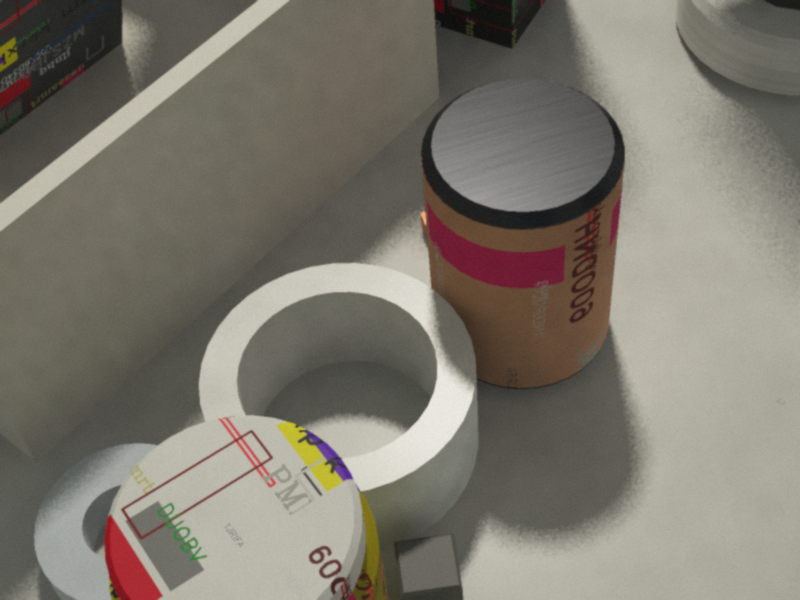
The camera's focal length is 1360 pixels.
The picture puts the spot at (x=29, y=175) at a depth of sixty-four centimetres.
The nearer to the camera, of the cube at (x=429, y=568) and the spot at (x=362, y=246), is the cube at (x=429, y=568).
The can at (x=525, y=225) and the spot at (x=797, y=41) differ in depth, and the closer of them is the can at (x=525, y=225).
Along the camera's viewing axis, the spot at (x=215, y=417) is fifty centimetres out.
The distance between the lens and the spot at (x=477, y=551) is fifty-one centimetres.
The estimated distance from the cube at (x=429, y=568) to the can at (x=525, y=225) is thirteen centimetres.
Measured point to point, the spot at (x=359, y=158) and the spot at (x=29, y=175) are sixteen centimetres apart.
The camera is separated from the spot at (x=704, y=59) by sixty-six centimetres.
